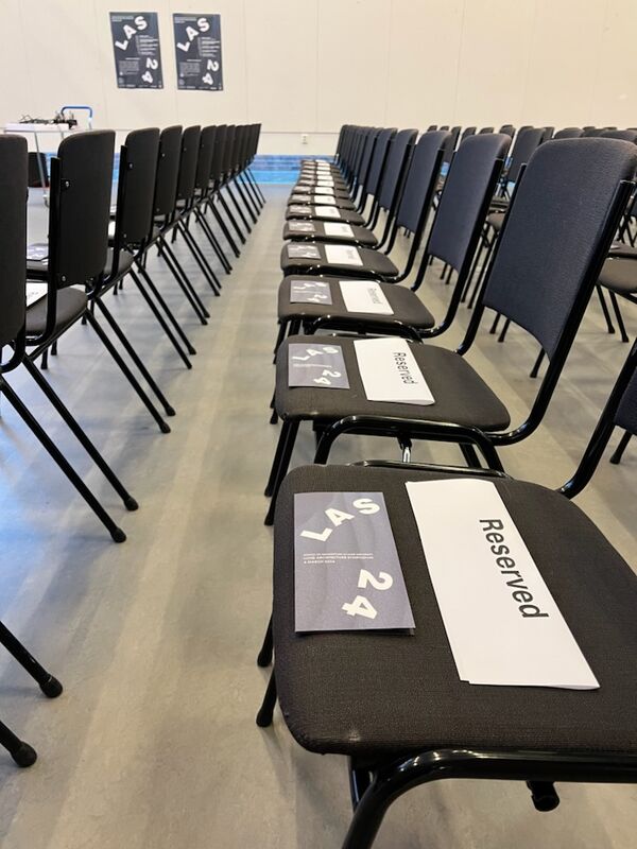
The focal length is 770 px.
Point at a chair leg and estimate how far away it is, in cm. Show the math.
Location: (81, 435)
Edges: (24, 358), (135, 509)
Size in pixels = √((135 − 24)² + (509 − 358)²) = 187 px
Physical size ≈ 40.2 cm
Depth = focal length × physical size / size in pixels = 770 × 40.2 / 187 = 165.5 cm
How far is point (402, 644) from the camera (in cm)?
90.2
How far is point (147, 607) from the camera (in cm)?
145.3
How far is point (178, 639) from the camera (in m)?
1.39
